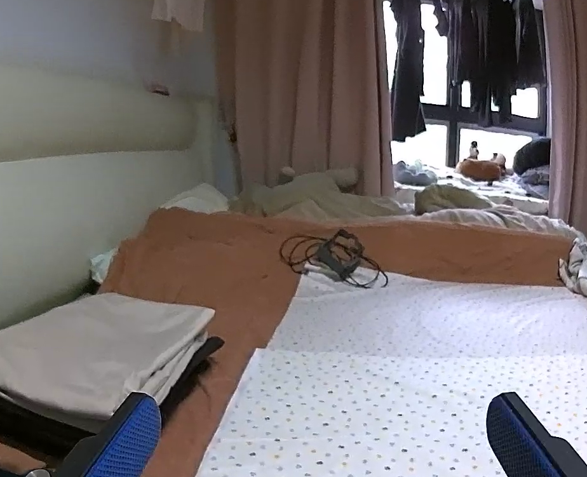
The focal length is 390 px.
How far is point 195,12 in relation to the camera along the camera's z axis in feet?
4.549

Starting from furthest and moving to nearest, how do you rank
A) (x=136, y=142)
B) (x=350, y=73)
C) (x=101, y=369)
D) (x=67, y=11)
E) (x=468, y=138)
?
(x=468, y=138) → (x=350, y=73) → (x=136, y=142) → (x=67, y=11) → (x=101, y=369)

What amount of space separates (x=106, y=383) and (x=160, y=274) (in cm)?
56.4

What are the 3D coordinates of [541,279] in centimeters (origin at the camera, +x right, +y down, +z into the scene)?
(77.8, 11.4, 105.1)

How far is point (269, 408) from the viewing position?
1.602 ft

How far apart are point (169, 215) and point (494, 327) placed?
987 millimetres

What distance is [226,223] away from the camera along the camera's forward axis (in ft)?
3.830

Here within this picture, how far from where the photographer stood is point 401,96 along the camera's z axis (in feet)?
6.846

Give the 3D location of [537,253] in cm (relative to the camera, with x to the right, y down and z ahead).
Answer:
(77.7, 3.0, 108.2)

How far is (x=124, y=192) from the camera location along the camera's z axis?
1153 millimetres

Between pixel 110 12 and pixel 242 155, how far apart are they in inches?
37.41

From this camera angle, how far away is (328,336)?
721 mm

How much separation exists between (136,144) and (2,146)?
598 mm

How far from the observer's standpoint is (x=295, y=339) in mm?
706

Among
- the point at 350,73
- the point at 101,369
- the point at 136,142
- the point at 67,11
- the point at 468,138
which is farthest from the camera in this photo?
the point at 468,138

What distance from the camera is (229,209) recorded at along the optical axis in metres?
1.628

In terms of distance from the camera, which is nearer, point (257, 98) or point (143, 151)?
point (143, 151)

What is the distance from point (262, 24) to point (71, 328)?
169.7cm

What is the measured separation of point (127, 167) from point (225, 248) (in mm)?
458

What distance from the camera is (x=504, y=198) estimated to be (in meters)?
1.769

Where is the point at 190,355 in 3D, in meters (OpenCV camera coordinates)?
(-0.136, 0.150, 0.483)

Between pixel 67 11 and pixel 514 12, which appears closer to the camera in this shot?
pixel 67 11

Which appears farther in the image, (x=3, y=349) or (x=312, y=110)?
(x=312, y=110)
